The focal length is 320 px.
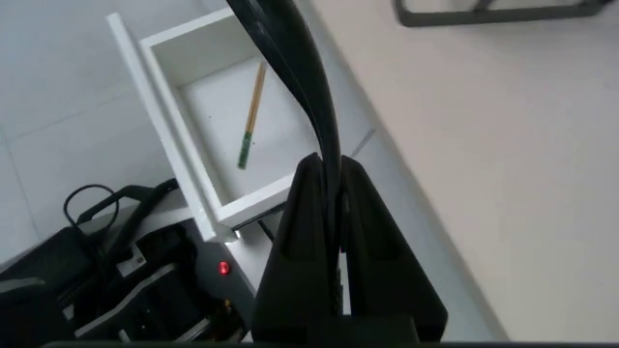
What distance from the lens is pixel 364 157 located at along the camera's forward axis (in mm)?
321

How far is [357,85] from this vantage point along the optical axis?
322 millimetres

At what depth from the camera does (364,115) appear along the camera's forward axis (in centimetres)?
32.2

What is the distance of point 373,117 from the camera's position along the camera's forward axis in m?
0.322
